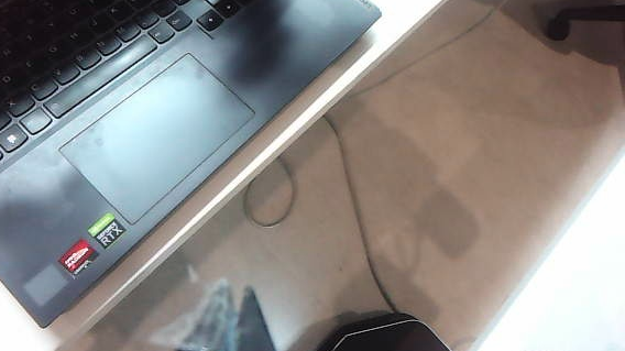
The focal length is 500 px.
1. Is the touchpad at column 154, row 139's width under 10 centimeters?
Yes
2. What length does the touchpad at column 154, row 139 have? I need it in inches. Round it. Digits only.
5
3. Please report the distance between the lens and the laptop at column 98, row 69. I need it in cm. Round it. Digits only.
38
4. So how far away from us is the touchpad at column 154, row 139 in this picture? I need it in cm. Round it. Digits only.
36
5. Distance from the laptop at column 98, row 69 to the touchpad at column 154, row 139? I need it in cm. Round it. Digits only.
7
